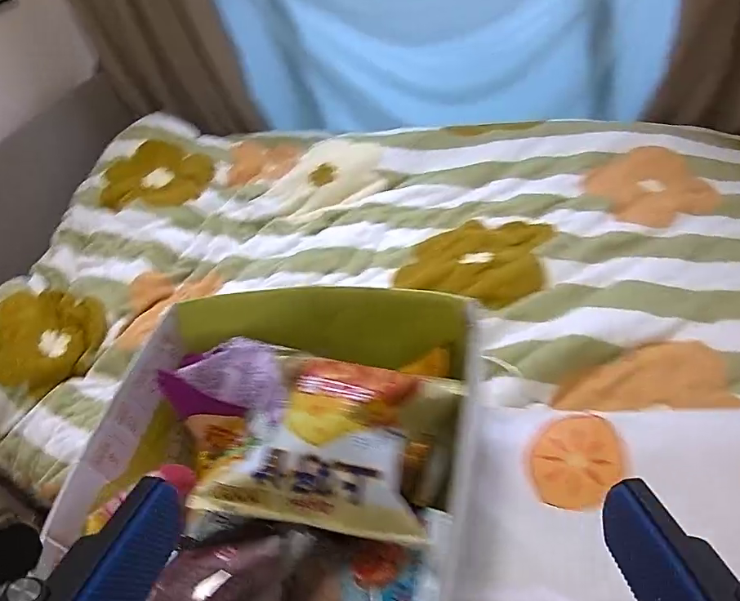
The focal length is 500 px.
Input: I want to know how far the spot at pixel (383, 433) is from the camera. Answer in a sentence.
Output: The photo places the spot at pixel (383, 433) at a depth of 24.3 centimeters.
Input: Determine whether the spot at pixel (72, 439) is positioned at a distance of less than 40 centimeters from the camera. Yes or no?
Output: no
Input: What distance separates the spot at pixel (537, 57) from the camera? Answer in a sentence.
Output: From where the picture was taken, the spot at pixel (537, 57) is about 124.1 centimeters away.
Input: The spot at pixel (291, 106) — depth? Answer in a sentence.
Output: In this image, the depth of the spot at pixel (291, 106) is roughly 152.6 centimeters.
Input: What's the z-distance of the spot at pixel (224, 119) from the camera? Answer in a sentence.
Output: From where the picture was taken, the spot at pixel (224, 119) is about 144.0 centimeters away.
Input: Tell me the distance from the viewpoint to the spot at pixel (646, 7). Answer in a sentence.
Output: Along the camera's viewing axis, the spot at pixel (646, 7) is 103.7 centimeters out.
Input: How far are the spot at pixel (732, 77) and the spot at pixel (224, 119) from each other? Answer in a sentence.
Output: The distance from the spot at pixel (732, 77) to the spot at pixel (224, 119) is 146.1 centimeters.
